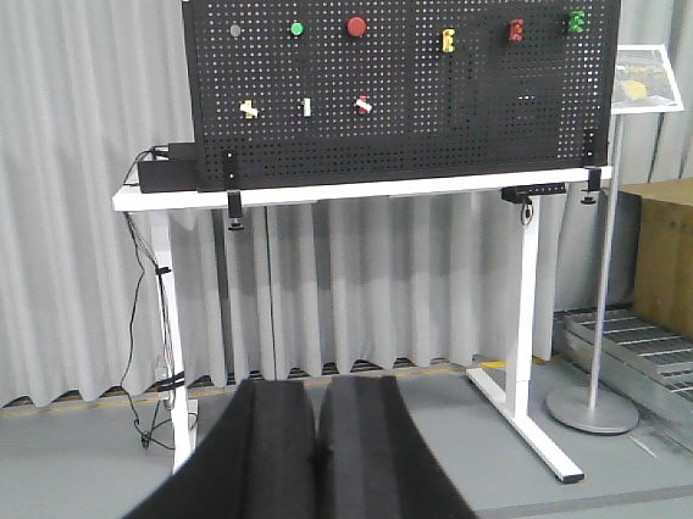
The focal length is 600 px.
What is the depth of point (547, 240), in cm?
223.2
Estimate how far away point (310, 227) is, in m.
2.09
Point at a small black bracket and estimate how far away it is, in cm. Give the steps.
Position in the image: (228, 157)
Edge pixels: (229, 151), (236, 231)
Apparent size = √((236 − 229)² + (231 − 151)²) = 80 px
Actual size ≈ 17.7 cm
Depth = focal length × actual size / apparent size = 600 × 17.7 / 80 = 132.8 cm
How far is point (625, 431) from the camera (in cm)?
187.0
